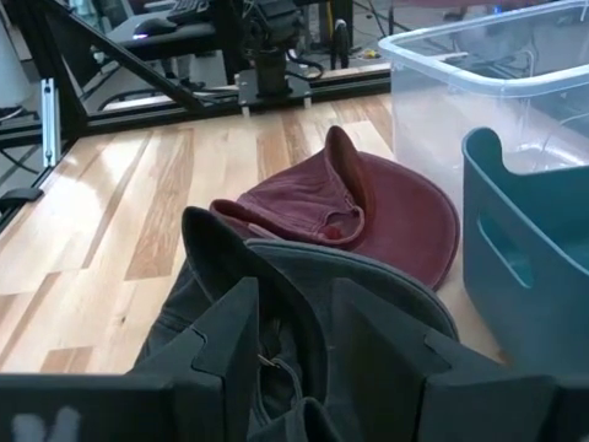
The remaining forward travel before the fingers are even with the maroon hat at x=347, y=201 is 278 mm.
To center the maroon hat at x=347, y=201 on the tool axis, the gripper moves 76 mm to the right and 61 mm down.
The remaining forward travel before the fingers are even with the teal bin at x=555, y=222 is 199 mm.
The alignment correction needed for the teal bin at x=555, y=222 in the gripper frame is 224 mm to the right and 53 mm down.
